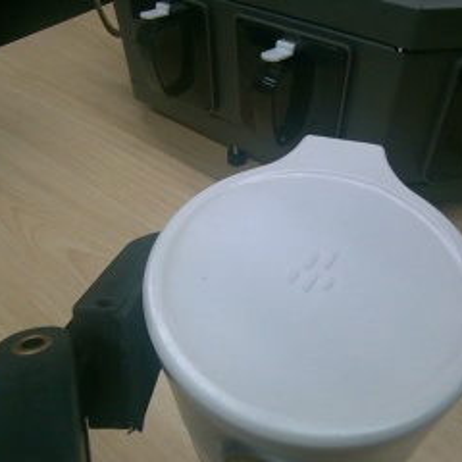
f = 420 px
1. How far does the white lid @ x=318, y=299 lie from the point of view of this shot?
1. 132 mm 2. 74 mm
2. 74 mm
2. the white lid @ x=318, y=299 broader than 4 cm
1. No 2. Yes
2. Yes
